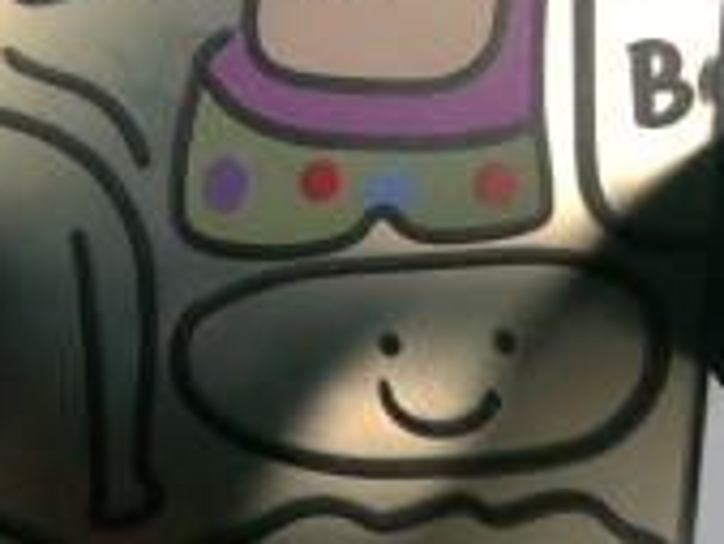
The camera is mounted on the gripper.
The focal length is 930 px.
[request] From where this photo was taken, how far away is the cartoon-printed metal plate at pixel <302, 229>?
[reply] 7.8cm.
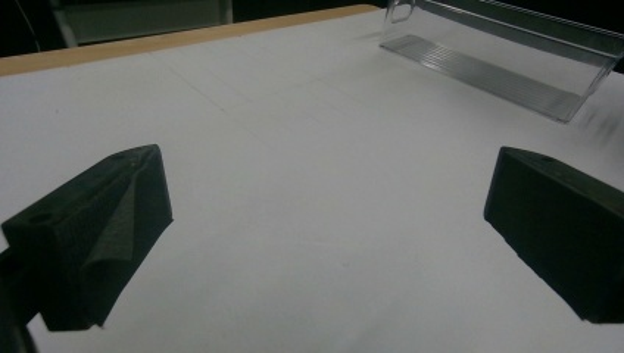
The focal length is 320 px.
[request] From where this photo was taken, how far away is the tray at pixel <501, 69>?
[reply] 36.1cm.
